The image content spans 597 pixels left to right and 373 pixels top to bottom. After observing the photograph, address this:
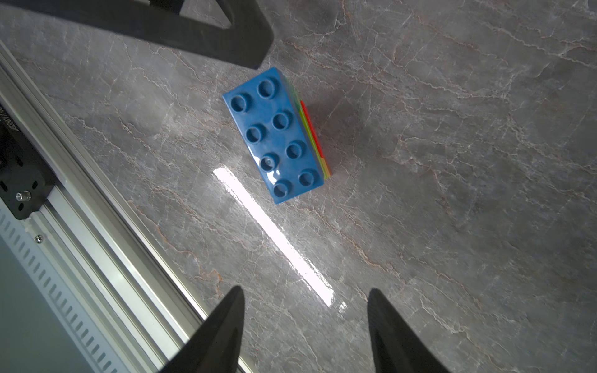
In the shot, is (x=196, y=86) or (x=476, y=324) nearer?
(x=476, y=324)

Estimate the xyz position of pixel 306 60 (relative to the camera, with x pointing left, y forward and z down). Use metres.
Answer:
(-0.004, 0.189, -0.101)

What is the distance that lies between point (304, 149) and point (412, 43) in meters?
0.141

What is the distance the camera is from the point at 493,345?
0.563 feet

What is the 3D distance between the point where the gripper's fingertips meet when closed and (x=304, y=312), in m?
0.124

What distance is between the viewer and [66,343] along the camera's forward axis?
258 mm

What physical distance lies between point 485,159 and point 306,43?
174 millimetres

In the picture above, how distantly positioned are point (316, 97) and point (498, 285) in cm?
20.9

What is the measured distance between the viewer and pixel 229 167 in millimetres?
208

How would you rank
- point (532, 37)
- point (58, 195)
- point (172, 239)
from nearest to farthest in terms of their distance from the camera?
point (532, 37)
point (172, 239)
point (58, 195)

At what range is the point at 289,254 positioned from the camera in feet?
0.657

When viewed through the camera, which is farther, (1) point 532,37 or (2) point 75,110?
(2) point 75,110

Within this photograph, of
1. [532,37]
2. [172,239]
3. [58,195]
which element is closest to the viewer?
[532,37]

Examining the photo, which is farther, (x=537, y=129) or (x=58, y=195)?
(x=58, y=195)

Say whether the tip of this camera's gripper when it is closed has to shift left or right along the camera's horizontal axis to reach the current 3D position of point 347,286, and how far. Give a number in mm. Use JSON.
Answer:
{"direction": "right", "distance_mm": 40}

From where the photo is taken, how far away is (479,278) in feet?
0.562

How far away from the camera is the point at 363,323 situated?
0.190m

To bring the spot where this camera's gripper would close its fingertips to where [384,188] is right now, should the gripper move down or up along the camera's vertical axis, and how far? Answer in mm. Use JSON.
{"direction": "up", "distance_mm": 44}

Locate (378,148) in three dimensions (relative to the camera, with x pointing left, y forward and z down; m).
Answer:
(-0.065, 0.181, -0.026)

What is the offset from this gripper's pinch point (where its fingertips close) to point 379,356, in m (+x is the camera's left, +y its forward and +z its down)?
(-0.029, -0.015, 0.012)

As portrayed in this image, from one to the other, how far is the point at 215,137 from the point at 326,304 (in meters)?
0.184

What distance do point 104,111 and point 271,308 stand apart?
0.270 metres

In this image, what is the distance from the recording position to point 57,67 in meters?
0.245

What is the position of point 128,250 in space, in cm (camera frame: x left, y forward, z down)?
(19.6, 23.6, 7.3)

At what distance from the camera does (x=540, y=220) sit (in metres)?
0.161

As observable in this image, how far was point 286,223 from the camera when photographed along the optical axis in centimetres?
19.9

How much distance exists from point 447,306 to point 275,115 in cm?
20.1
